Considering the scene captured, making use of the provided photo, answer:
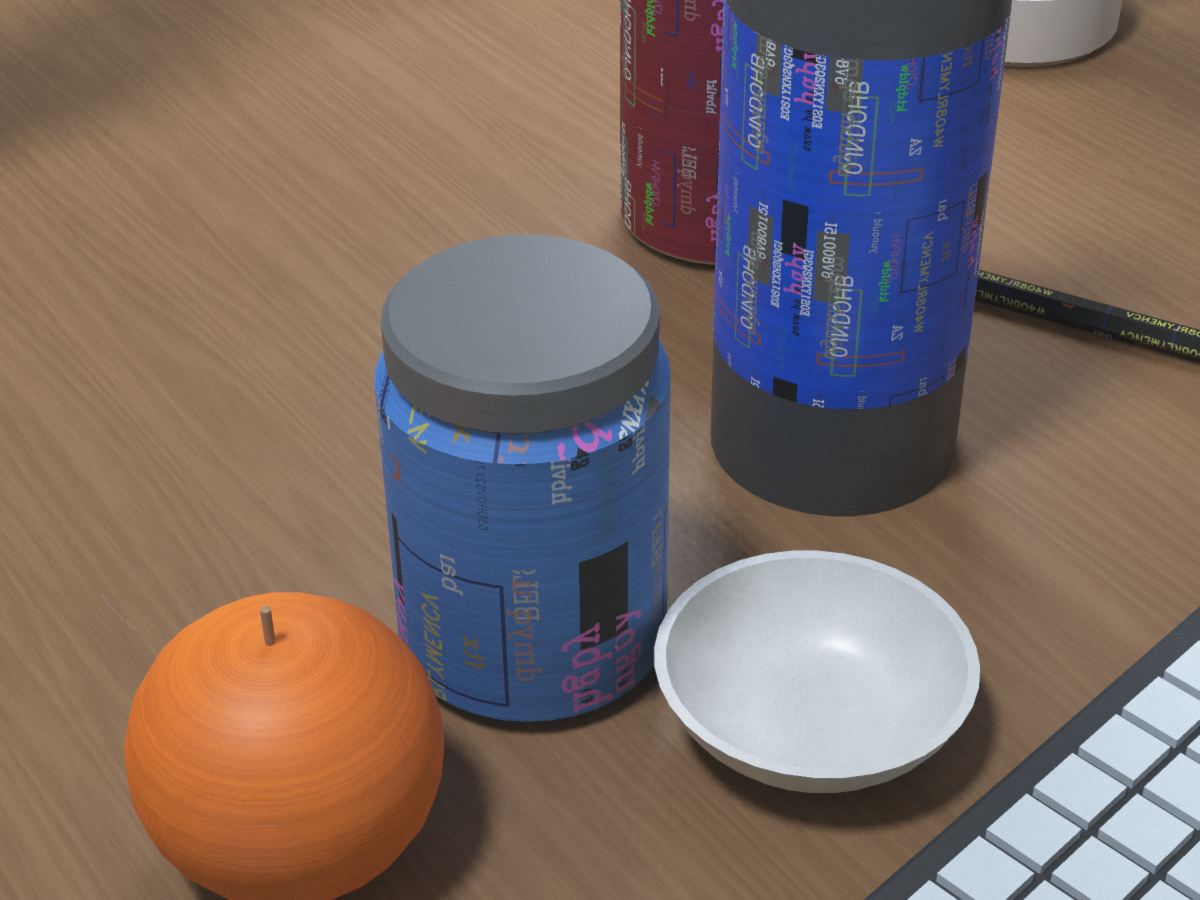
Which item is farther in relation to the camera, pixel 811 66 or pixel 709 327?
pixel 709 327

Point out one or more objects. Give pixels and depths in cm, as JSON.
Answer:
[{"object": "jar", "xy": [526, 473], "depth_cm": 48.3}]

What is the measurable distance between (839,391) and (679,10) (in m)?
0.150

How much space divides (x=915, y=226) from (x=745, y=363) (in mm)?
70

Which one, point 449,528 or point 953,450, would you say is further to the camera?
point 953,450

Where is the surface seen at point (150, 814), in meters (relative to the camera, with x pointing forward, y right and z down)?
(0.467, -0.102, 0.083)

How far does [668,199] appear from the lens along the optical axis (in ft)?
2.292

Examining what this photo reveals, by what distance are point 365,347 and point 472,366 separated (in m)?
0.206

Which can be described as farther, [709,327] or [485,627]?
[709,327]

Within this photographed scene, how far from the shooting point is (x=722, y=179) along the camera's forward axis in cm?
57.2

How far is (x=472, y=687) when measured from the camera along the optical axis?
1.744 feet

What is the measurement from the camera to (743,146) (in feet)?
1.810

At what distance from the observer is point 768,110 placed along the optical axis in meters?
0.536

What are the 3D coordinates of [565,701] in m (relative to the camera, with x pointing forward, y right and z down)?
(0.532, -0.009, 0.065)

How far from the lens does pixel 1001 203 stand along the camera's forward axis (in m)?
0.745

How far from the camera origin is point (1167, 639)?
21.48 inches

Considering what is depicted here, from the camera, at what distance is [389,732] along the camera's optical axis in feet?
1.526

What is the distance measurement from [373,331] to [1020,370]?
8.41 inches
